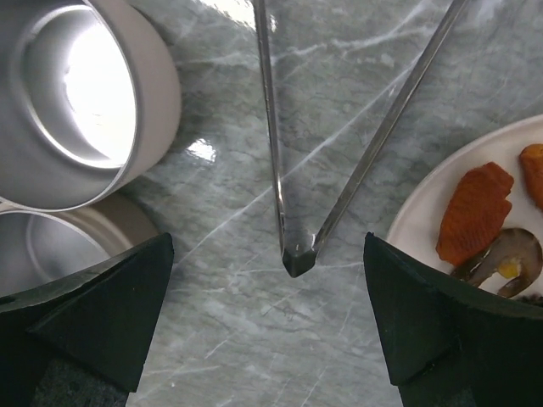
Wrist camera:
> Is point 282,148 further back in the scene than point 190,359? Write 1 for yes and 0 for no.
0
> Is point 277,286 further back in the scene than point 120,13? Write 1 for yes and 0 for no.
1
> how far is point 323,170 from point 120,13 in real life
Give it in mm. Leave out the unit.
138
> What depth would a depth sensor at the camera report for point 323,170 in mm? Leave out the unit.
217
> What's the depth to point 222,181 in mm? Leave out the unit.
227
